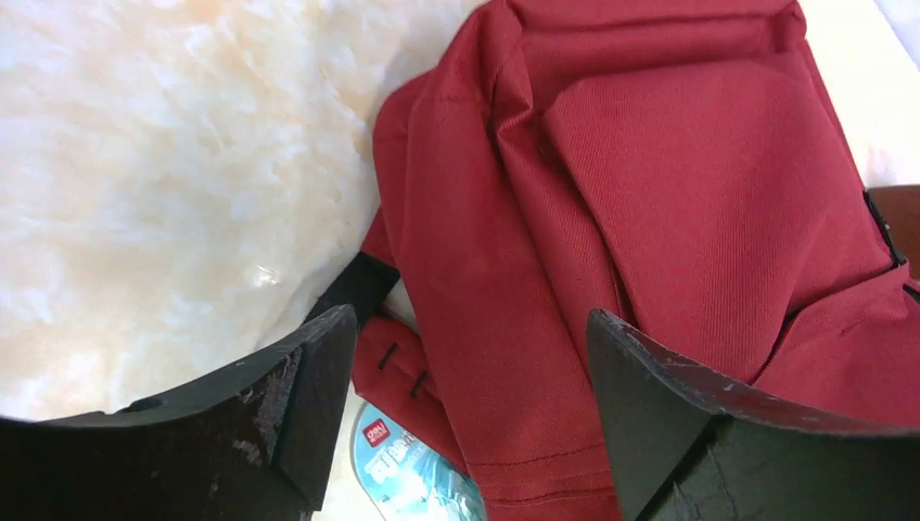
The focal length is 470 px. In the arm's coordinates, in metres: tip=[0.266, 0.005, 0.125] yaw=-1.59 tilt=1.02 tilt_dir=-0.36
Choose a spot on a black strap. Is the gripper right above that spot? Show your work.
Black strap: at (362, 284)
Where the gripper would land: (370, 309)
Gap right in the picture ≈ -0.004 m
Gap up in the picture ≈ 0.012 m
Picture right, in the arm's axes = (cos(yaw), sin(yaw)) = (cos(-1.59), sin(-1.59)) = (-0.019, -1.000)
Picture up, in the arm's axes = (-sin(yaw), cos(yaw)) = (1.000, -0.019)
Move = gap right × picture right + gap up × picture up = -0.004 × (-0.019, -1.000) + 0.012 × (1.000, -0.019) = (0.012, 0.004) m
Target = tip + move = (0.266, 0.005) + (0.012, 0.004) = (0.278, 0.009) m
Distance to move = √(0.012² + 0.004²) = 0.013 m
Lined up (within 0.02 m)? 0.013 < 0.02, so yes
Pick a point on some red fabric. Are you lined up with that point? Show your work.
Red fabric: at (617, 176)
Where the gripper would land: (370, 309)
Gap right in the picture ≈ 0.081 m
Gap up in the picture ≈ 0.059 m
Picture right, in the arm's axes = (cos(yaw), sin(yaw)) = (cos(-1.59), sin(-1.59)) = (-0.019, -1.000)
Picture up, in the arm's axes = (-sin(yaw), cos(yaw)) = (1.000, -0.019)
Move = gap right × picture right + gap up × picture up = 0.081 × (-0.019, -1.000) + 0.059 × (1.000, -0.019) = (0.057, -0.082) m
Target = tip + move = (0.266, 0.005) + (0.057, -0.082) = (0.323, -0.077) m
Distance to move = √(0.057² + (-0.082)²) = 0.100 m
Lined up (within 0.02 m)? 0.100 ≥ 0.02, so no
